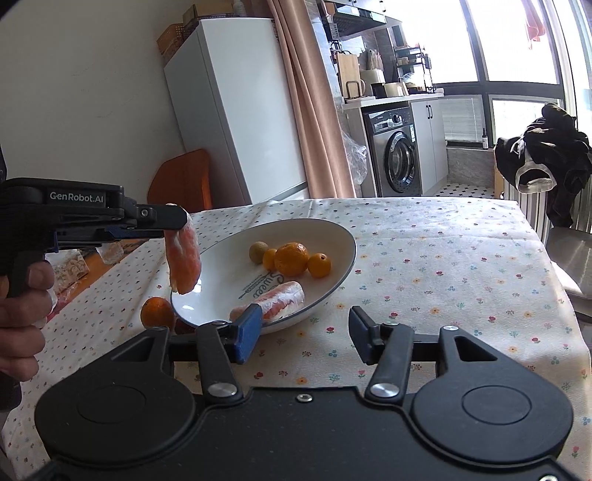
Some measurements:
Q1. Find the depth of the surface at (150, 119). (in m) No need to be exact. Return JSON.
A1. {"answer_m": 1.22}

Q2. With the surface at (300, 53) as zero, what's the depth of the surface at (423, 84)? (in m) No need to be exact. Return JSON.
A2. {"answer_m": 1.02}

Q3. Which is closer to the camera if you compare the surface at (315, 25) and the surface at (312, 434)? Return JSON.
A3. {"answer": "surface at (312, 434)"}

Q4. Distance from the surface at (423, 84) to the surface at (195, 81)? (in m) No need to be exact. Return JSON.
A4. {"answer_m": 2.09}

Q5. From where the camera is, is the surface at (446, 221) the more distant one compared to the surface at (195, 81)? Return JSON.
A5. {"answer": false}

Q6. Estimate how far the surface at (150, 119) lies from the surface at (300, 53) in the physical scene. (in m) No need to be exact. Return JSON.
A6. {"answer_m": 0.86}

